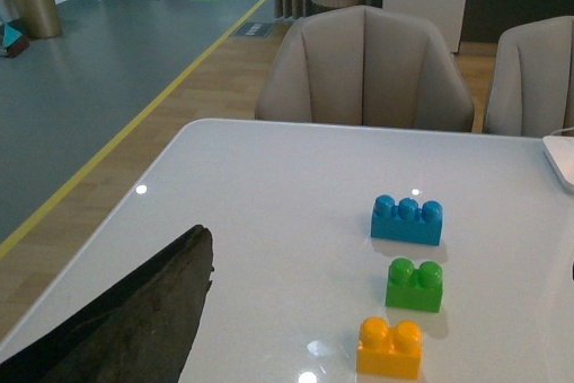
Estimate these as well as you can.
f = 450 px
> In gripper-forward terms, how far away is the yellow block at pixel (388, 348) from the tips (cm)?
Approx. 20.0cm.
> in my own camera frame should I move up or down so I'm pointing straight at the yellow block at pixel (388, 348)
The gripper should go down.
